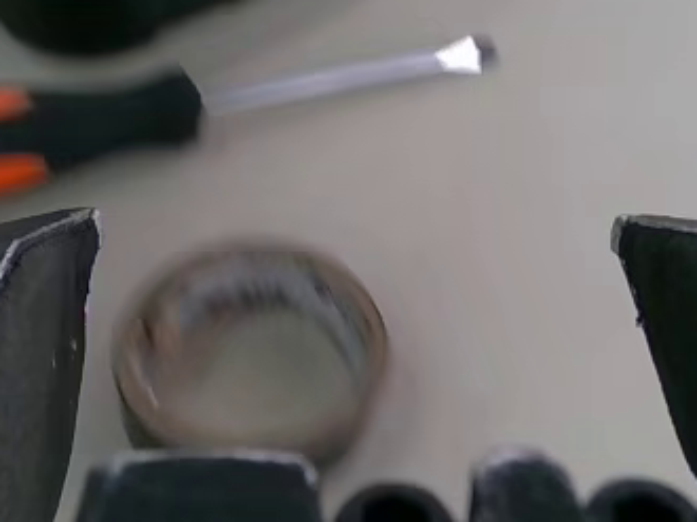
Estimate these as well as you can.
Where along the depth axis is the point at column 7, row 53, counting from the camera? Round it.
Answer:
approx. 23 cm
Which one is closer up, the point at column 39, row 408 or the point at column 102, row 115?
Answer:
the point at column 39, row 408
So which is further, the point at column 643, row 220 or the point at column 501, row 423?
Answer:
the point at column 501, row 423
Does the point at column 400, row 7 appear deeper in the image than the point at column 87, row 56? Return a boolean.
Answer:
true
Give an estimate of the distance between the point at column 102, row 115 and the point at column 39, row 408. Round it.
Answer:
approx. 13 cm
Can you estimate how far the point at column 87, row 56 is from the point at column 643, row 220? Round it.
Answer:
approx. 17 cm
